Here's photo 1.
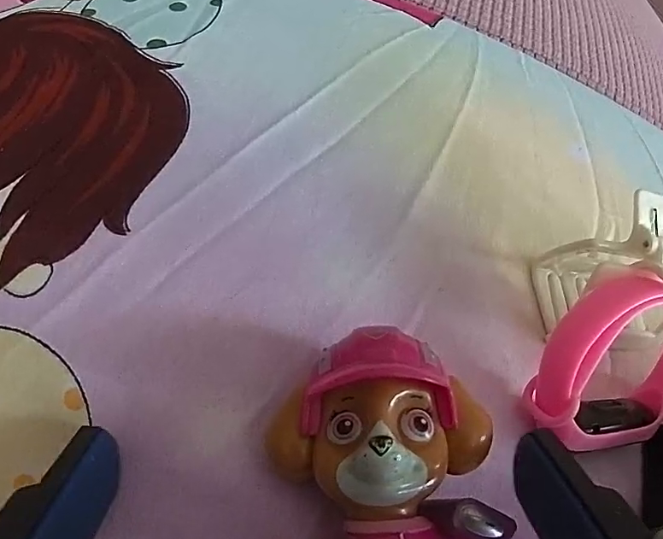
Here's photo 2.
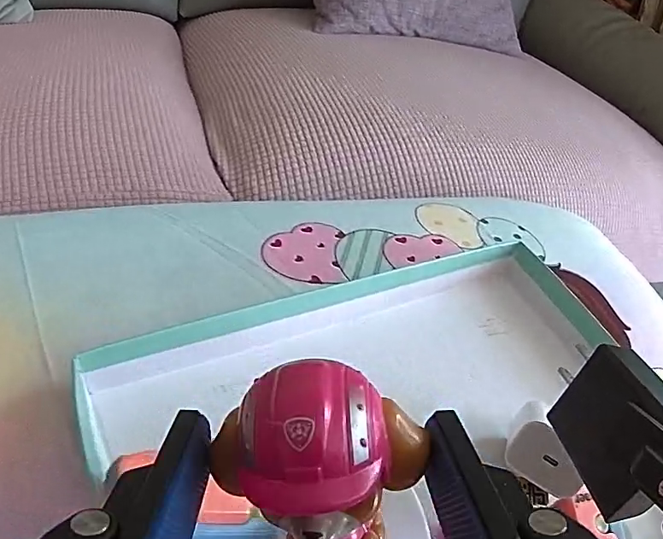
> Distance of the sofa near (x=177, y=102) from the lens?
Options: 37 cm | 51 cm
51 cm
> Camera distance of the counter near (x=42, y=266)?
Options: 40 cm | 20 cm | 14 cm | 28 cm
28 cm
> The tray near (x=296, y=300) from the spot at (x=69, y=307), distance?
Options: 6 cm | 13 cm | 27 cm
13 cm
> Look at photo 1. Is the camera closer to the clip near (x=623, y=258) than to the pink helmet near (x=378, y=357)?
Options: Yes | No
No
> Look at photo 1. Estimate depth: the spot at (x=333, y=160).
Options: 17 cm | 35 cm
17 cm
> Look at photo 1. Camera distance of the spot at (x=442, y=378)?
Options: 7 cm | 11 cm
11 cm
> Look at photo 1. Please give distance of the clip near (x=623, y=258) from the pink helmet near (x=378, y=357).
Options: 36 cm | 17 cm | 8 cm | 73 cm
8 cm
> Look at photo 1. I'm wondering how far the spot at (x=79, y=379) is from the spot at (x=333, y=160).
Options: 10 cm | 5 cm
10 cm
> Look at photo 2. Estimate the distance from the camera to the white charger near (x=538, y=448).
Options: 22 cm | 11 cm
22 cm
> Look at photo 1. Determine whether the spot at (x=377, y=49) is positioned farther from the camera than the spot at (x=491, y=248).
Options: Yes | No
Yes
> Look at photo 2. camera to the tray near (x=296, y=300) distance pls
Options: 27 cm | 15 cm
27 cm
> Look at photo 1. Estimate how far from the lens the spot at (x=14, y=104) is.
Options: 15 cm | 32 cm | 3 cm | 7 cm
15 cm
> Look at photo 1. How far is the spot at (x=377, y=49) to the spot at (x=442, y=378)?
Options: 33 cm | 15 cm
15 cm
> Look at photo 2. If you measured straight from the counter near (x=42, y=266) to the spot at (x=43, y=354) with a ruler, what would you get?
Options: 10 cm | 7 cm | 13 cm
7 cm
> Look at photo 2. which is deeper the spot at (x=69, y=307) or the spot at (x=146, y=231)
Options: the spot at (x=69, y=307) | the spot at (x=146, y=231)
the spot at (x=146, y=231)
